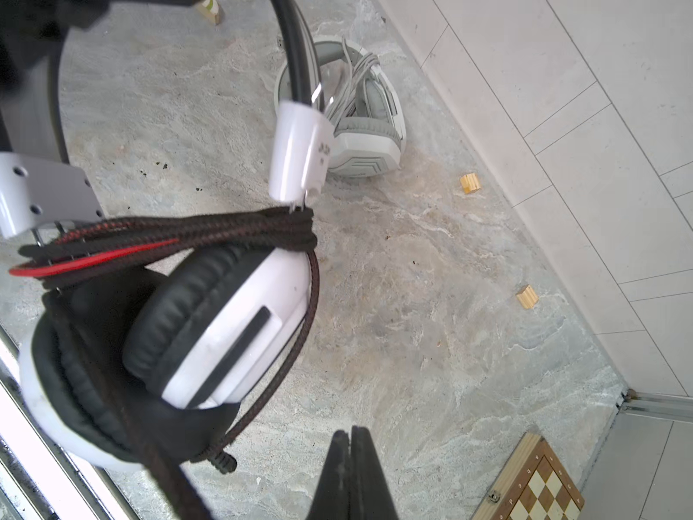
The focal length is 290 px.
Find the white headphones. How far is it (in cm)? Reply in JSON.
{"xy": [378, 132], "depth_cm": 37.7}
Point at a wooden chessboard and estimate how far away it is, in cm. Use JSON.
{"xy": [534, 492], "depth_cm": 43.4}
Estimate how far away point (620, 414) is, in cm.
60.6
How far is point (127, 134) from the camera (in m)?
0.368
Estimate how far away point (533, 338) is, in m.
0.538
